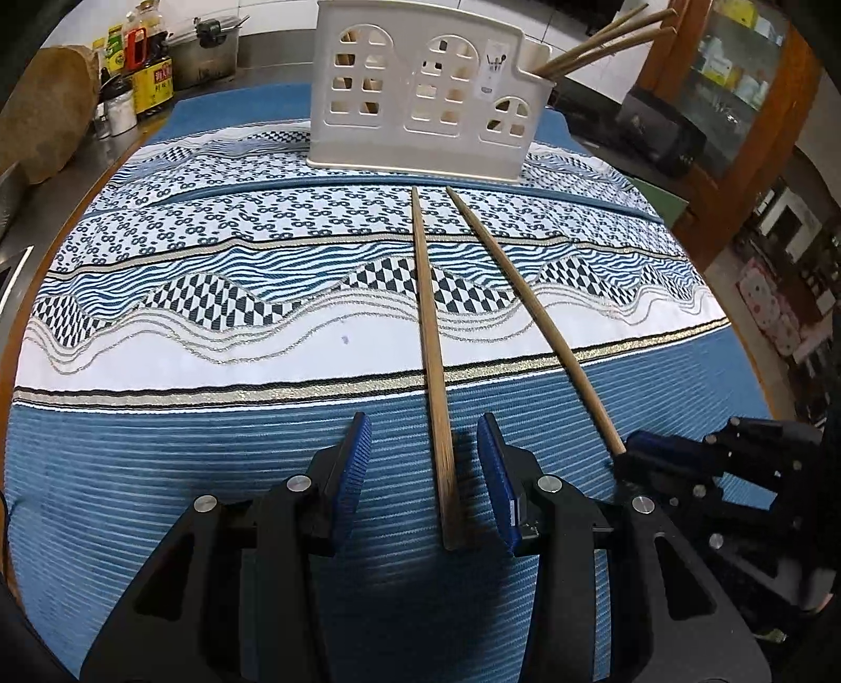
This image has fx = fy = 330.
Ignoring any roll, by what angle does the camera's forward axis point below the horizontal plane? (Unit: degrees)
Approximately 56 degrees.
